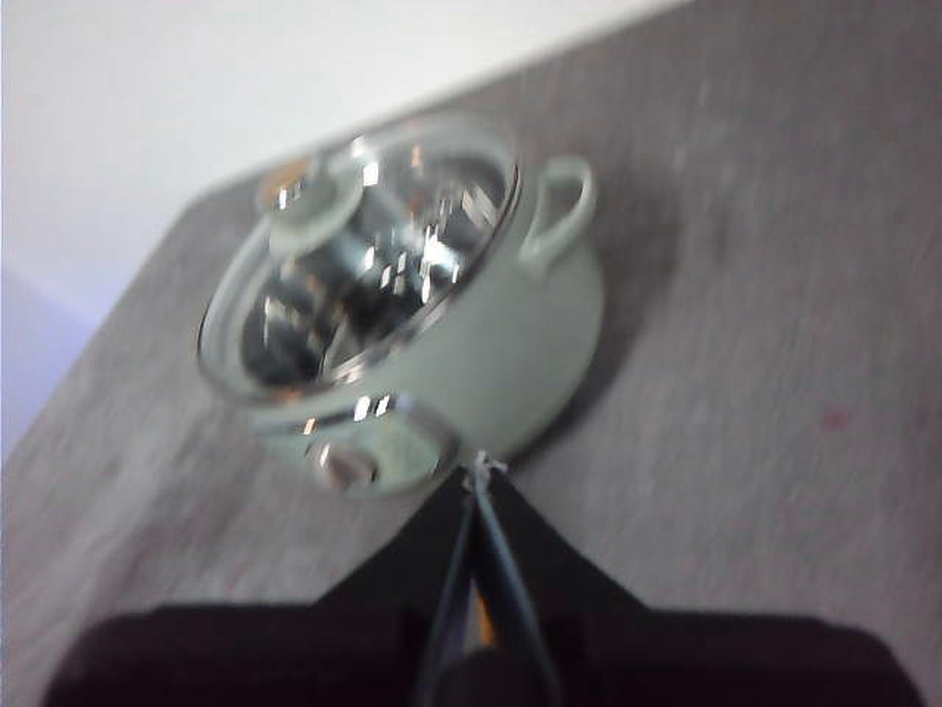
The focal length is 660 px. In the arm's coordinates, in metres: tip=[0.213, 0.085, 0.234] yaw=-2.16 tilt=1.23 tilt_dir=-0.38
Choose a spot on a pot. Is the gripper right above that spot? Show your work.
Pot: at (321, 345)
Where the gripper would land: below the picture
Error right in the picture ≈ -0.225 m
Error up in the picture ≈ 0.297 m
Picture right, in the arm's axes = (cos(yaw), sin(yaw)) = (cos(-2.16), sin(-2.16)) = (-0.556, -0.831)
Picture up, in the arm's axes = (-sin(yaw), cos(yaw)) = (0.831, -0.556)
Move = error right × picture right + error up × picture up = -0.225 × (-0.556, -0.831) + 0.297 × (0.831, -0.556) = (0.372, 0.022) m
Target = tip + move = (0.213, 0.085) + (0.372, 0.022) = (0.585, 0.107) m
Distance to move = √(0.372² + 0.022²) = 0.373 m
Lined up (within 0.02 m)? 0.373 ≥ 0.02, so no
